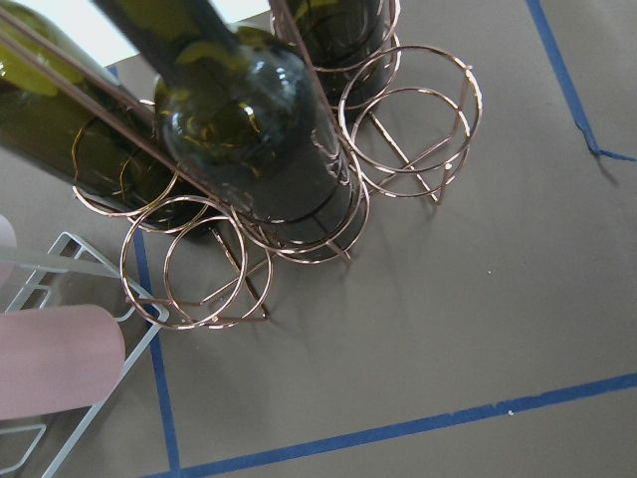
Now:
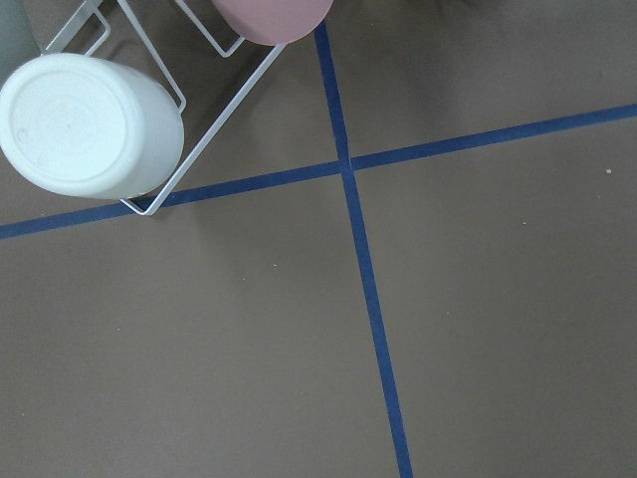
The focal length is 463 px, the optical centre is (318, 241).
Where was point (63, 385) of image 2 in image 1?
out of view
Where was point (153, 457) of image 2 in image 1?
out of view
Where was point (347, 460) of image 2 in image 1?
out of view
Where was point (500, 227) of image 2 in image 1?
out of view
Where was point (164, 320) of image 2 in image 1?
out of view
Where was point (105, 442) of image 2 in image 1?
out of view
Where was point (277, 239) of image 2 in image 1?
out of view
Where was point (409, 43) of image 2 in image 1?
[230, 362]
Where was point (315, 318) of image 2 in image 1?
out of view
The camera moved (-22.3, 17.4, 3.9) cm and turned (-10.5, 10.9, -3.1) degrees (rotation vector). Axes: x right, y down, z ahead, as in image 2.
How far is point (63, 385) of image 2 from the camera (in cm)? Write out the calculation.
Match in image 1: out of view, so can't triangulate
Depth by eye ≈ 34.6 cm
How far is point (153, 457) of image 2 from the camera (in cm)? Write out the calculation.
Match in image 1: out of view, so can't triangulate
Depth by eye ≈ 34.9 cm
